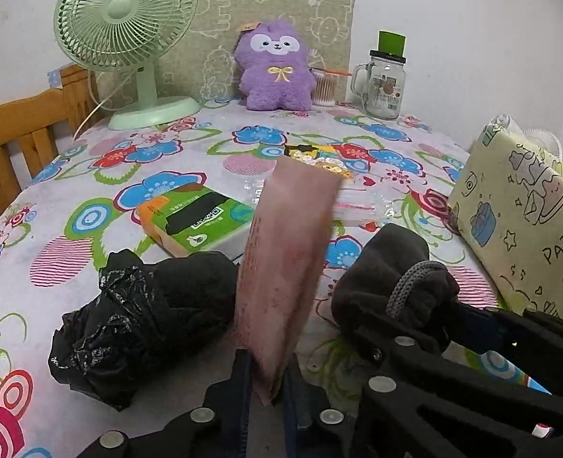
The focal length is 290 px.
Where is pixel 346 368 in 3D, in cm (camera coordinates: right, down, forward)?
(3.1, 6.4, 12.3)

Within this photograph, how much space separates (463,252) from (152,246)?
23.4 centimetres

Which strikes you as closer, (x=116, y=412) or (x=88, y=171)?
(x=116, y=412)

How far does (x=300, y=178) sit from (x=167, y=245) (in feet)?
0.379

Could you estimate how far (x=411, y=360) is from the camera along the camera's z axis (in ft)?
0.235

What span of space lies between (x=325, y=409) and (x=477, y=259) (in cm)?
19.6

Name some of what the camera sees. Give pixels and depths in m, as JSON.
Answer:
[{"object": "purple plush toy", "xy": [276, 67], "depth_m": 0.469}, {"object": "crumpled black plastic bag", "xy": [136, 318], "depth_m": 0.097}, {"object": "flat pink packet", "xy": [284, 265], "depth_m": 0.085}, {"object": "green tissue pack", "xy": [198, 222], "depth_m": 0.171}]

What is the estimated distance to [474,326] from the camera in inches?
4.04

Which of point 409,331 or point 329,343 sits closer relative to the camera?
point 409,331

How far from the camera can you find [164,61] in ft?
1.709

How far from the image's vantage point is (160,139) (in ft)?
1.207

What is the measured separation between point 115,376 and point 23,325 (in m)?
0.101

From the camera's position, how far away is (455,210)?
0.726 feet

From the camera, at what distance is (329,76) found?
0.527m

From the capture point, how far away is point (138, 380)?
9.6 cm

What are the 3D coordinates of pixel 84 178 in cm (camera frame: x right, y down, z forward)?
(-21.8, -6.8, 27.5)

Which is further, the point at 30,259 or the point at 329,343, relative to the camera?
the point at 30,259

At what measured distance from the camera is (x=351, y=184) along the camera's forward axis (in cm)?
27.3
